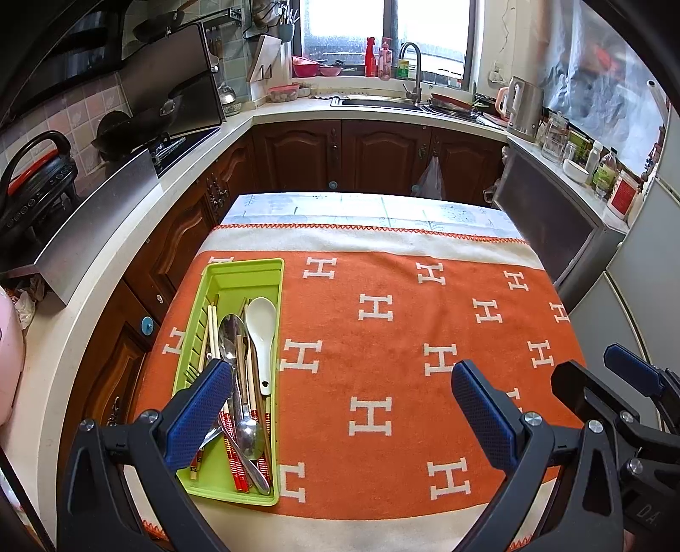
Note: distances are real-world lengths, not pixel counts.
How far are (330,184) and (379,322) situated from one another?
2.917ft

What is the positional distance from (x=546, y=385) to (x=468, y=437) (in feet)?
0.50

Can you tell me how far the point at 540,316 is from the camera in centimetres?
34.1

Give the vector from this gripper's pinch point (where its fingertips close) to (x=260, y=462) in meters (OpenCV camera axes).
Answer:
(-0.078, 0.141, 0.082)

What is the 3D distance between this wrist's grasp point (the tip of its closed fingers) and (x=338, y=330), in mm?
203

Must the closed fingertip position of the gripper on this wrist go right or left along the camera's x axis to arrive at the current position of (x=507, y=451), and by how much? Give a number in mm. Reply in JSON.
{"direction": "right", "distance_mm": 53}

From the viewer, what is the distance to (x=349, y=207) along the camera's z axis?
20.76 inches

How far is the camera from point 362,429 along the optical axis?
249 millimetres

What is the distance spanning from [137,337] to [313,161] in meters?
0.92

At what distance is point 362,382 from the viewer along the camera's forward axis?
0.939 feet

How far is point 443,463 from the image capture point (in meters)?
0.22

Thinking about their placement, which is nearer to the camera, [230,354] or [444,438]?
[444,438]

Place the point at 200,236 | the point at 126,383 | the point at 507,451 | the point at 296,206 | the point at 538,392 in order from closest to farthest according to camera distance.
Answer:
1. the point at 507,451
2. the point at 538,392
3. the point at 126,383
4. the point at 296,206
5. the point at 200,236

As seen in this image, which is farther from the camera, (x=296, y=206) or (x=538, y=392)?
(x=296, y=206)

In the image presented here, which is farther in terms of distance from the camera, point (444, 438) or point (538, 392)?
point (538, 392)

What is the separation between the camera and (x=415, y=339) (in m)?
0.32

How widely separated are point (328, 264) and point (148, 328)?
36.8cm

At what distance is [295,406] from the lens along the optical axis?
0.874ft

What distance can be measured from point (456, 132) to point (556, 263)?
2.116 ft

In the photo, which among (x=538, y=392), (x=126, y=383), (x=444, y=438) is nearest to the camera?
(x=444, y=438)

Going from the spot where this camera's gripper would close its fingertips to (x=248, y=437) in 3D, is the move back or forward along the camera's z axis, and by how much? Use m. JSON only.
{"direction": "forward", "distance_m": 0.093}

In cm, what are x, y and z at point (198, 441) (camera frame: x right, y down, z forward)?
(-5.2, 5.7, 7.4)

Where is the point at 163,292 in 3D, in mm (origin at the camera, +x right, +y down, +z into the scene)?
(-369, 11, 463)

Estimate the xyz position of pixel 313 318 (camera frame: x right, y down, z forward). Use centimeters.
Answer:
(-3.3, 4.1, 34.4)

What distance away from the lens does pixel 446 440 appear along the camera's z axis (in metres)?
0.23

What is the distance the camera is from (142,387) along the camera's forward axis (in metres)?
0.26

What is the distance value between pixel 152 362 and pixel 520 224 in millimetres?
1184
